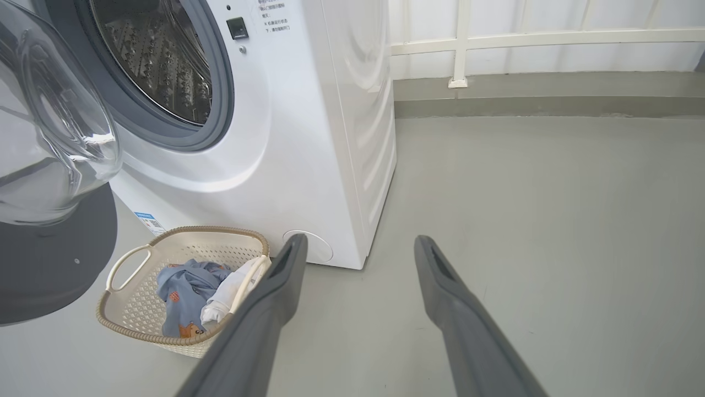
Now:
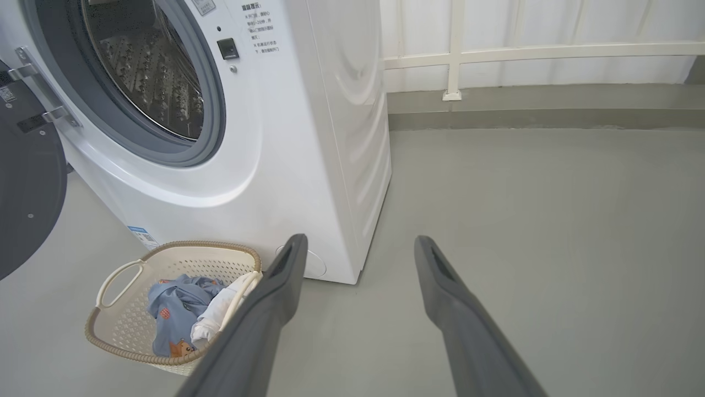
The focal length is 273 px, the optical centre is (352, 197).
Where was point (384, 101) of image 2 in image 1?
[390, 87]
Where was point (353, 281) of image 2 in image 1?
[360, 266]
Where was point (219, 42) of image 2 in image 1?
[228, 21]
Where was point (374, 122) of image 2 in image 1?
[380, 109]
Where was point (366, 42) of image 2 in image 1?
[374, 25]
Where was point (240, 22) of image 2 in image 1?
[251, 2]
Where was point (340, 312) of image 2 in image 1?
[346, 296]
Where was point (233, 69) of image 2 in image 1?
[243, 50]
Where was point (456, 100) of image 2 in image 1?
[462, 87]
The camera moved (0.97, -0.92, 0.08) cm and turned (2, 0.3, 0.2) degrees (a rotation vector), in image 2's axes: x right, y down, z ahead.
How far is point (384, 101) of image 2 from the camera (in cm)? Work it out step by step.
Same point in image 1: (390, 87)
Lens distortion: small
Corrected for the turn = (390, 87) rotated by (-2, -0.3, -0.2) degrees = (388, 98)
Parallax in x = 388 − 384 = 4 px, too small to triangulate
Depth by eye ≈ 66.0 cm
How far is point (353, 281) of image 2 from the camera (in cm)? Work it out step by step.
Same point in image 1: (360, 266)
Lens distortion: small
Corrected for the turn = (360, 266) rotated by (-2, -0.3, -0.2) degrees = (359, 276)
Parallax in x = 359 − 353 = 6 px, too small to triangulate
Depth by eye ≈ 52.5 cm
